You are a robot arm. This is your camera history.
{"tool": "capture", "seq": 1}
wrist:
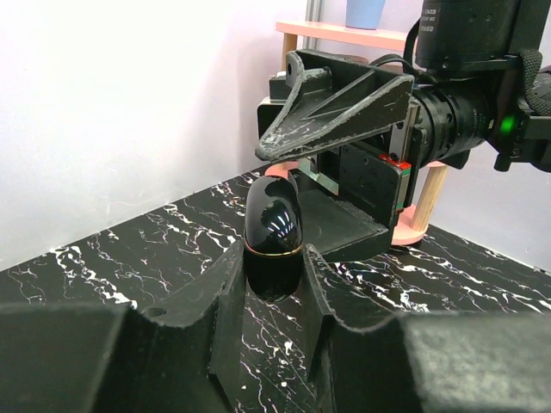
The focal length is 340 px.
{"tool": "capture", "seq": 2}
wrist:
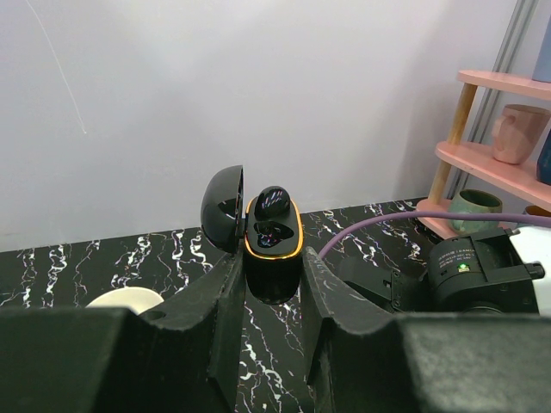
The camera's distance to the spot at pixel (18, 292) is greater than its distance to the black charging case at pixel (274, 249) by 44.1 cm.
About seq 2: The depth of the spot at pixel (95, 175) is 64.3 cm.
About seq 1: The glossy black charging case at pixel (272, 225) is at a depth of 12.1 cm.
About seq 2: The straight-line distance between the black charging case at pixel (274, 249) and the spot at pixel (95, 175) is 63.0 cm.
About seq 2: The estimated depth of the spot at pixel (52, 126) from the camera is 57.6 cm.
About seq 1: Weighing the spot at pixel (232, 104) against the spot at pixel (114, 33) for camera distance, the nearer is the spot at pixel (114, 33).
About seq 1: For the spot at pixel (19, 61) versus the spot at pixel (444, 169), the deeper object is the spot at pixel (444, 169).
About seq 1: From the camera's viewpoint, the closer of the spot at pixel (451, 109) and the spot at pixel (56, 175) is the spot at pixel (451, 109).
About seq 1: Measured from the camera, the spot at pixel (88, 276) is 53.5 cm away.
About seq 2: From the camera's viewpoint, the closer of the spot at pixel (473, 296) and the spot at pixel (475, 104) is the spot at pixel (473, 296).
